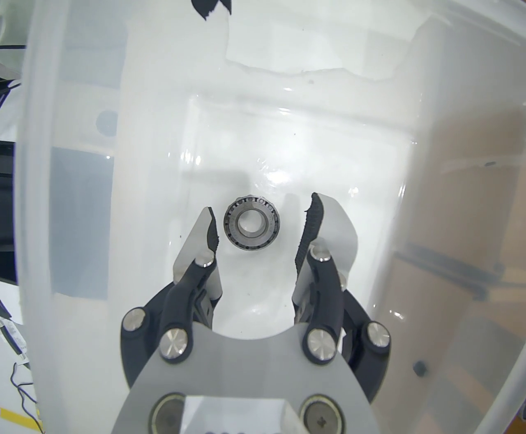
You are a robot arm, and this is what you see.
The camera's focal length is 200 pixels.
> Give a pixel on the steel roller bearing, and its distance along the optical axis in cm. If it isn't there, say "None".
column 252, row 223, 14 centimetres
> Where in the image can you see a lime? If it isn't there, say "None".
None
